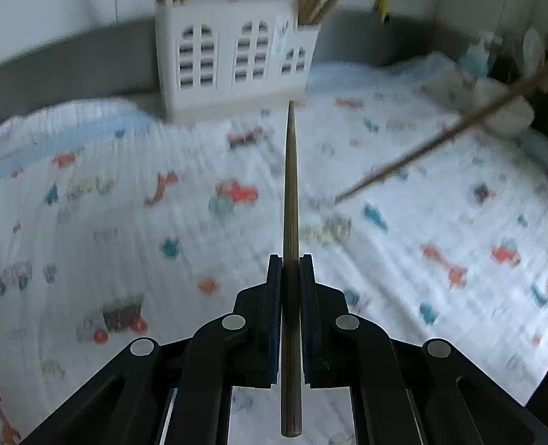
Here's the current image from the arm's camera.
depth at point (521, 232) ... 250 millimeters
point (388, 258) observed depth ... 224 millimeters
point (225, 405) depth from viewpoint ... 59 millimeters
lens-to-point (457, 244) distance ... 238 millimeters
depth at point (510, 237) ... 246 millimeters
further back: point (189, 166) or point (250, 260) ... Point (189, 166)
